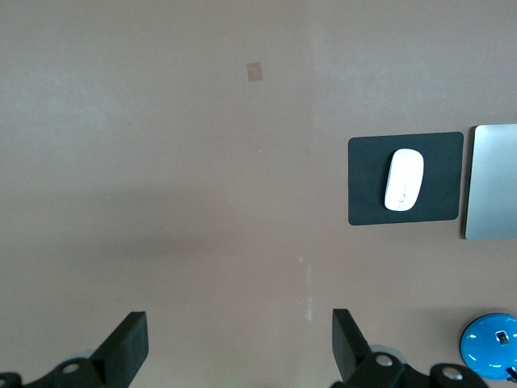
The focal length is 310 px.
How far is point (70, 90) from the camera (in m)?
0.532
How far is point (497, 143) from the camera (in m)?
0.552
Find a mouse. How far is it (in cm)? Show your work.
Position in the image: (406, 169)
Edge pixels: (398, 210), (411, 149)
Size in pixels = sqrt((411 - 398)^2 + (210 - 149)^2) = 62 px
True size: about 11.2 cm
Depth = focal length * true size / size in pixels = 310 * 11.2 / 62 = 56.0 cm
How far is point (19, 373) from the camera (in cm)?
65.5
